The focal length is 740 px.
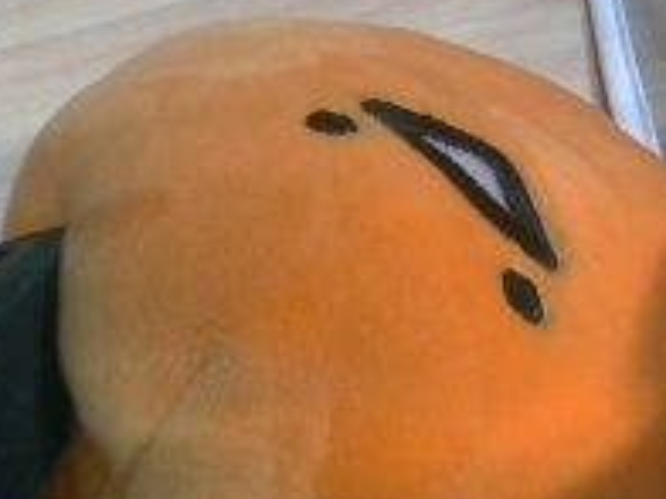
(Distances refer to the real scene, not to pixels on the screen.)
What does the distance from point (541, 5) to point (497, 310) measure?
188 mm

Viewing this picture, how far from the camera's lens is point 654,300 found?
0.098 m

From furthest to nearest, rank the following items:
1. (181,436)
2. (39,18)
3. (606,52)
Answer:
(606,52) > (39,18) > (181,436)

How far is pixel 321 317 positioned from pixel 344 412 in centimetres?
1.1

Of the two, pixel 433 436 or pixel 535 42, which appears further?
pixel 535 42

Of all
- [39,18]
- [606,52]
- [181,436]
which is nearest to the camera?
[181,436]

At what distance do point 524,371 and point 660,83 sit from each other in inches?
7.39

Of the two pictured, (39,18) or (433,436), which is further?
(39,18)

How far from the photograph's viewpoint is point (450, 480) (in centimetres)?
7.5

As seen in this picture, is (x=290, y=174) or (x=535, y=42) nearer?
(x=290, y=174)

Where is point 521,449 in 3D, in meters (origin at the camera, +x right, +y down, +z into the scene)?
(0.020, 0.021, 0.079)

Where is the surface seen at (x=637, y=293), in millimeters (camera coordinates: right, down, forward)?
(39, 6, 96)

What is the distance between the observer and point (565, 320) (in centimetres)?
8.8

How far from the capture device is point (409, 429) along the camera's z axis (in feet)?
0.250

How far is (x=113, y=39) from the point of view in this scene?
8.26 inches

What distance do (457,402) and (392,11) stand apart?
17.8 cm

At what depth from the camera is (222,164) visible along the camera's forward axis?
0.092m

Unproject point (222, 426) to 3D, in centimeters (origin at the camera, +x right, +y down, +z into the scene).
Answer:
(-1.1, 1.8, 7.6)

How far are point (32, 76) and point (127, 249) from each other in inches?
5.37

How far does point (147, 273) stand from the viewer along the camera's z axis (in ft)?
0.279

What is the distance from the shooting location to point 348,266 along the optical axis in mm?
84

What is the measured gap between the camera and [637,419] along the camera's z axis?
87 millimetres

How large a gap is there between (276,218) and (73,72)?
0.464ft
